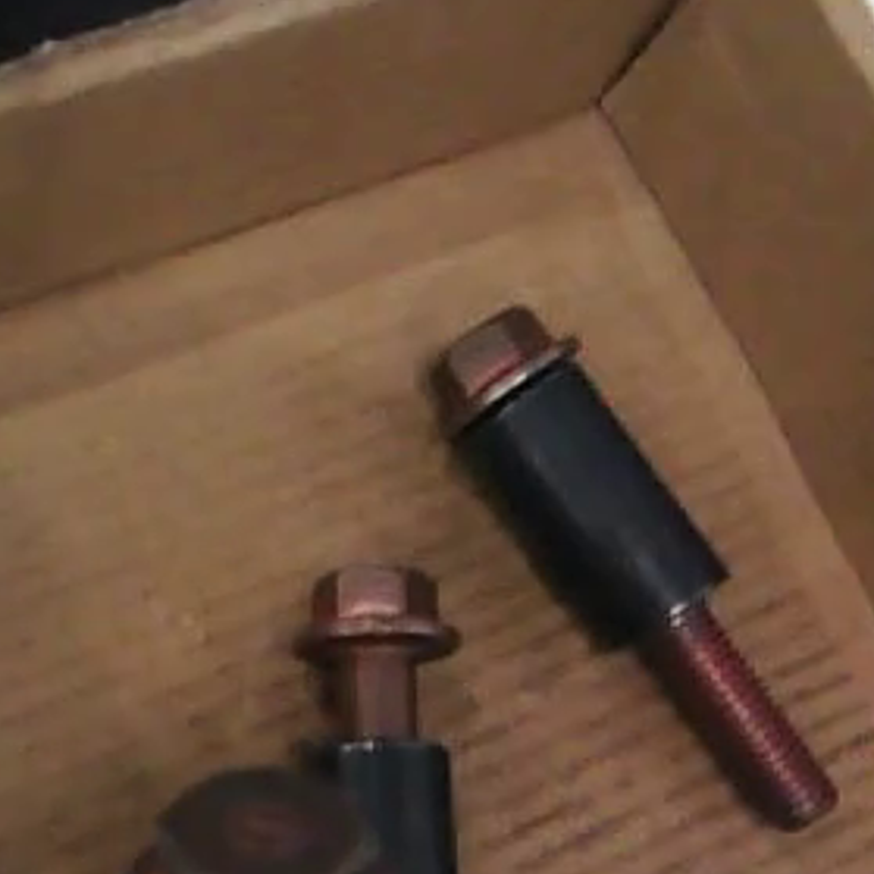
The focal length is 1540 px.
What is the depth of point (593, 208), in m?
0.222
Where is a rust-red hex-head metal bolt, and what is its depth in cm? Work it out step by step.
Location: (562, 471)
Edges: (461, 336), (815, 818)
Size in the image = sqrt((815 - 461)^2 + (818 - 336)^2) = 598 px
Real size ≈ 7.6 cm
Distance from the camera = focal length * real size / size in the image = 1540 * 7.6 / 598 = 19.6 cm
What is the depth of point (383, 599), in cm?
18.5
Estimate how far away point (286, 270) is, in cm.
21.1
